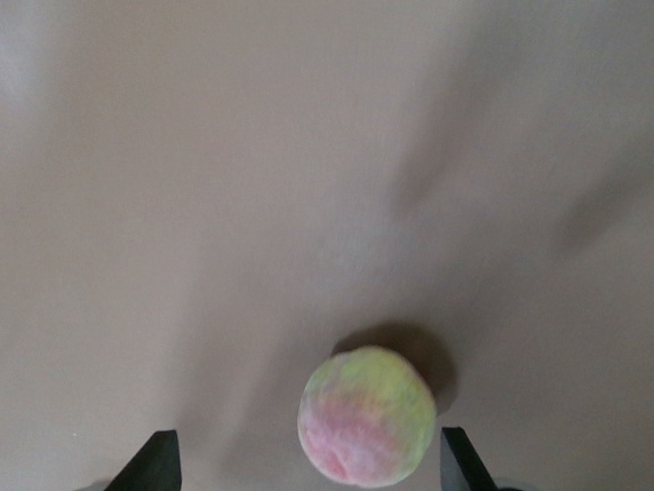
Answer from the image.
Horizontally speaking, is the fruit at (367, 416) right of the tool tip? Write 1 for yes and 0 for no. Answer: 1
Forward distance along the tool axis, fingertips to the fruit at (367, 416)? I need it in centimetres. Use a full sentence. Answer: The fruit at (367, 416) lies ahead of the gripper tips, along the gripper axis, by 5.1 cm.
